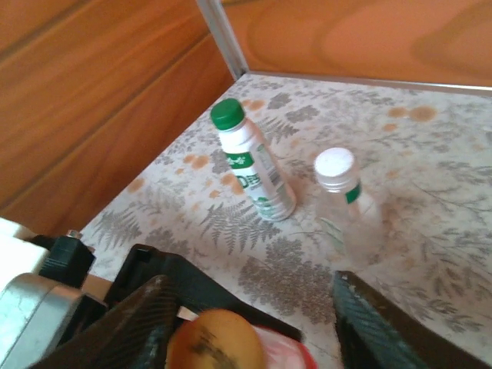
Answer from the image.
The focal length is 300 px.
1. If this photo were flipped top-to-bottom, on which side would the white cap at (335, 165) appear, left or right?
right
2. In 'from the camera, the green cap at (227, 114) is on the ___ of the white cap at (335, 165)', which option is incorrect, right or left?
right
